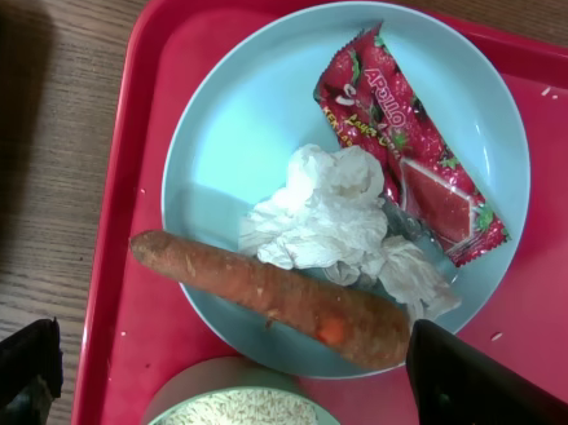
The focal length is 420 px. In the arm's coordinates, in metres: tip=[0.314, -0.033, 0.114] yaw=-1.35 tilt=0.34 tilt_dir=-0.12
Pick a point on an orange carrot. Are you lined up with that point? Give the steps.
Orange carrot: at (349, 319)
Going straight down, the gripper lands at: (211, 242)
Offset right in the picture ~ 0.063 m
Offset up in the picture ~ -0.037 m
Picture right, in the arm's axes = (cos(yaw), sin(yaw)) = (cos(-1.35), sin(-1.35)) = (0.219, -0.976)
Picture up, in the arm's axes = (-sin(yaw), cos(yaw)) = (0.976, 0.219)
Move = offset right * picture right + offset up * picture up = 0.063 * (0.219, -0.976) + (-0.037) * (0.976, 0.219) = (-0.022, -0.070) m
New position = tip + move = (0.314, -0.033) + (-0.022, -0.070) = (0.292, -0.103) m
Distance to move = sqrt((-0.022)**2 + (-0.070)**2) = 0.073 m
Lined up (within 0.02 m)? 0.073 >= 0.02, so no
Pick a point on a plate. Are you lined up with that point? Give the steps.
Plate: at (252, 116)
Going straight down, the gripper lands at: (211, 242)
Offset right in the picture ~ 0.021 m
Offset up in the picture ~ 0.055 m
Picture right, in the arm's axes = (cos(yaw), sin(yaw)) = (cos(-1.35), sin(-1.35)) = (0.219, -0.976)
Picture up, in the arm's axes = (-sin(yaw), cos(yaw)) = (0.976, 0.219)
Move = offset right * picture right + offset up * picture up = 0.021 * (0.219, -0.976) + 0.055 * (0.976, 0.219) = (0.058, -0.008) m
New position = tip + move = (0.314, -0.033) + (0.058, -0.008) = (0.372, -0.041) m
Distance to move = sqrt(0.058**2 + (-0.008)**2) = 0.059 m
Lined up (within 0.02 m)? 0.059 >= 0.02, so no
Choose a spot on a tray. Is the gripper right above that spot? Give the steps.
Tray: at (566, 309)
Going straight down, the gripper lands at: (211, 242)
Offset right in the picture ~ 0.216 m
Offset up in the picture ~ -0.056 m
Picture right, in the arm's axes = (cos(yaw), sin(yaw)) = (cos(-1.35), sin(-1.35)) = (0.219, -0.976)
Picture up, in the arm's axes = (-sin(yaw), cos(yaw)) = (0.976, 0.219)
Move = offset right * picture right + offset up * picture up = 0.216 * (0.219, -0.976) + (-0.056) * (0.976, 0.219) = (-0.007, -0.223) m
New position = tip + move = (0.314, -0.033) + (-0.007, -0.223) = (0.307, -0.256) m
Distance to move = sqrt((-0.007)**2 + (-0.223)**2) = 0.223 m
Lined up (within 0.02 m)? 0.223 >= 0.02, so no
